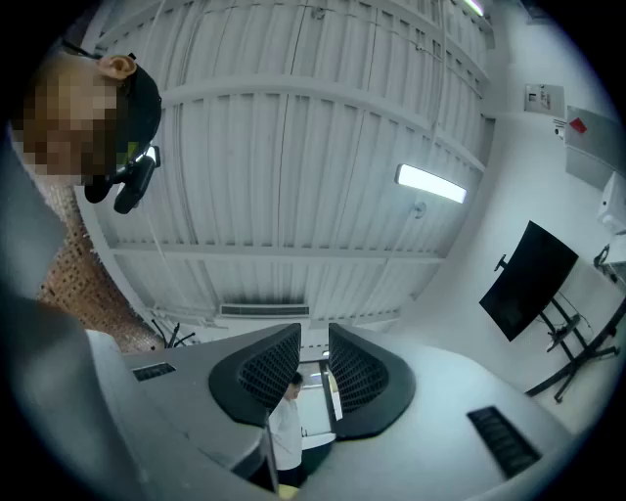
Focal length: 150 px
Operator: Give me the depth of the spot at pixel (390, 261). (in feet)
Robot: roughly 8.4 feet
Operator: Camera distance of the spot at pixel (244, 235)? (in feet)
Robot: roughly 7.3 feet
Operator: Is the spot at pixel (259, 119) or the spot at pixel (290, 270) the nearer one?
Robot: the spot at pixel (259, 119)
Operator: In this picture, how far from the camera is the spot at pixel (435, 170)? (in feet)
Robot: roughly 6.3 feet
